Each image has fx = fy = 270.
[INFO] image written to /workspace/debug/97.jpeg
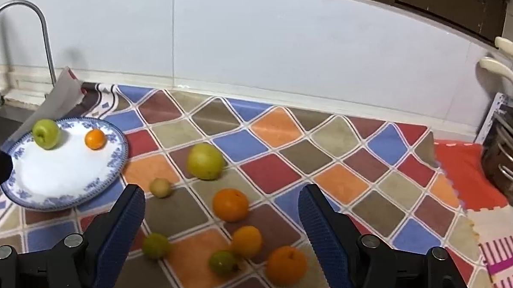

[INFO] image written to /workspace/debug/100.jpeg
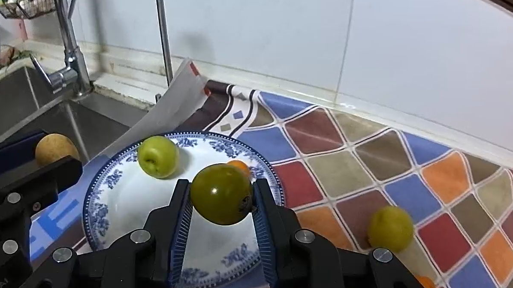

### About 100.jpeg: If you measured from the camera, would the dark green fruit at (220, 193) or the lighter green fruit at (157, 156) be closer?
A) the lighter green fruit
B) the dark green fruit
B

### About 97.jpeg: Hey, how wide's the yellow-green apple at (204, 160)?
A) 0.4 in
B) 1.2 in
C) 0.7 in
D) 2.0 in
D

